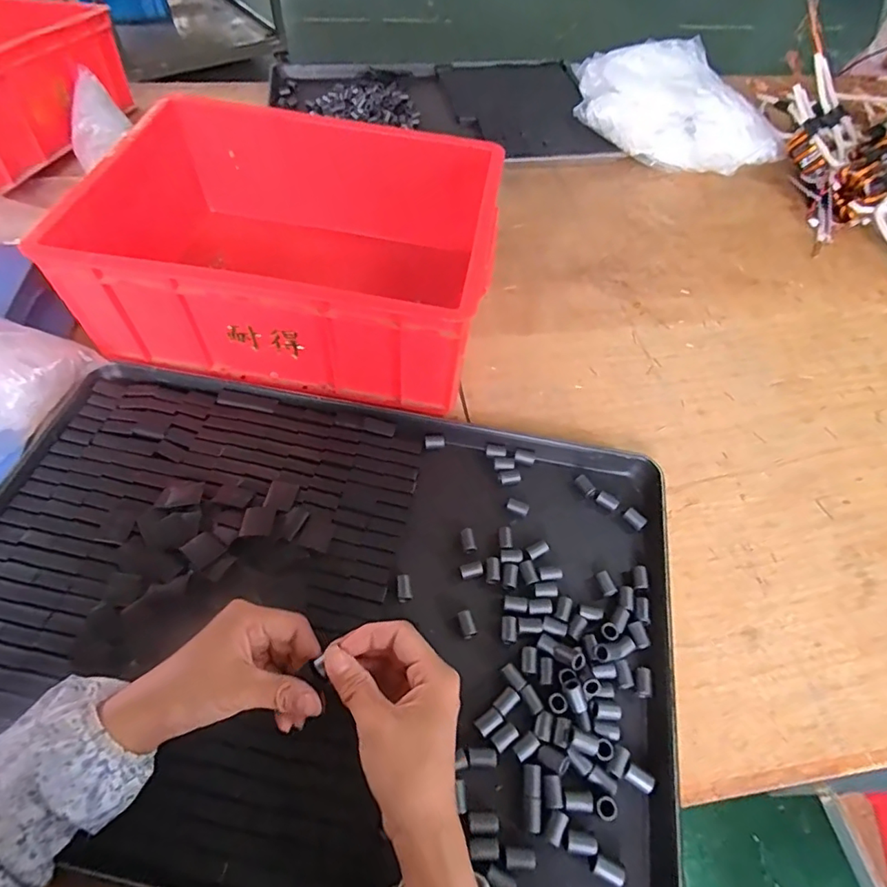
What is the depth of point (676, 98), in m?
0.835
